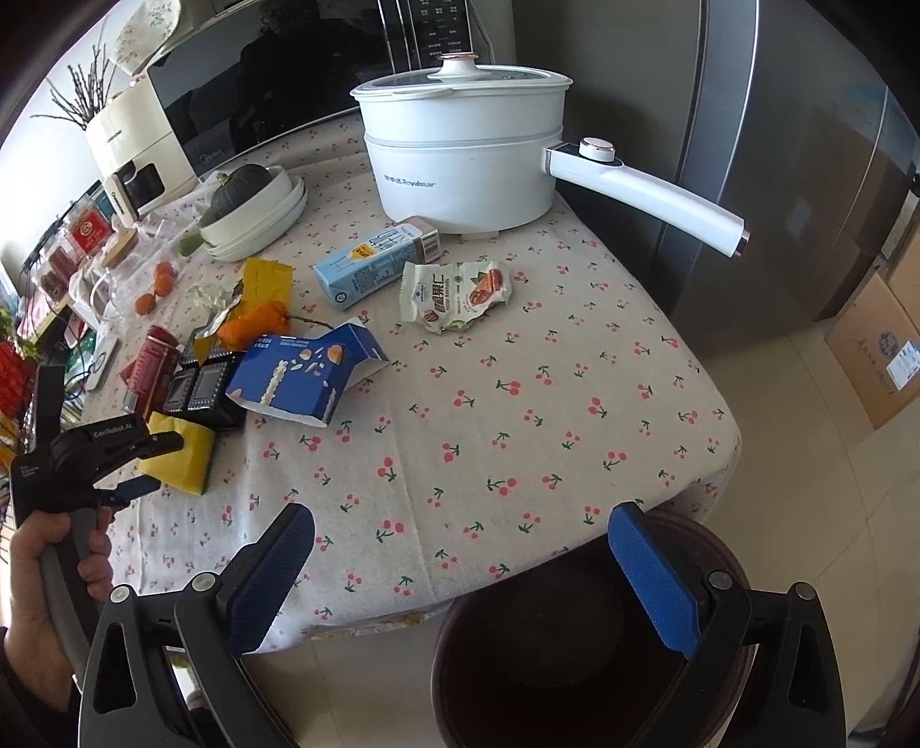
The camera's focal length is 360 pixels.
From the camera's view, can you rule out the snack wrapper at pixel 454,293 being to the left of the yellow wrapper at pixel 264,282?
yes
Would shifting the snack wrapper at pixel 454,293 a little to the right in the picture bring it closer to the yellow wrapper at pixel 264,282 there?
no
